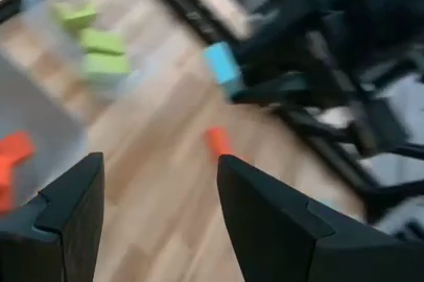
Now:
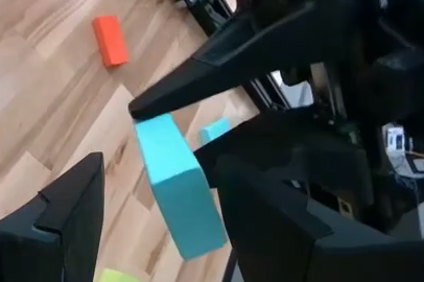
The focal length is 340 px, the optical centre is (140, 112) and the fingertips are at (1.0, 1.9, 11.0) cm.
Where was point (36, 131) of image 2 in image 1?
[179, 216]
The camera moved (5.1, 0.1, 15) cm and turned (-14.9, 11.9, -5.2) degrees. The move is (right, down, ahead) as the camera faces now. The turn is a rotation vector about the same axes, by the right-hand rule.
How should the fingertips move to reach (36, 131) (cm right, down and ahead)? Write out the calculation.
Same point in image 1: (179, 216)
Lens distortion: small
Without the rotation = (179, 216) rotated by (14.9, -11.9, 5.2) degrees = (102, 124)
Disparity in x = 102 - 36 = 66 px
Pixels from centre = 102 - 140 = -38 px
Depth = (focal length * move right - pixels from centre * move ahead) / disparity = (340 * 5.1 - (-38) * 15) / 66 = (1734 - (-570)) / 66 = 2304 / 66 = 34.9 cm
Right of the camera = (x - centre x) * depth / focal length = (36 - 140) * 34.9 / 340 = -10.7 cm
Down from the camera = (y - centre y) * depth / focal length = (131 - 112) * 34.9 / 340 = 2.0 cm
Offset = (right, down, depth) - fingertips = (-10.7, 2.0, 34.9) - (1.0, 1.9, 11.0) = (-11.7, 0.1, 23.9) cm
Between the fingers? no
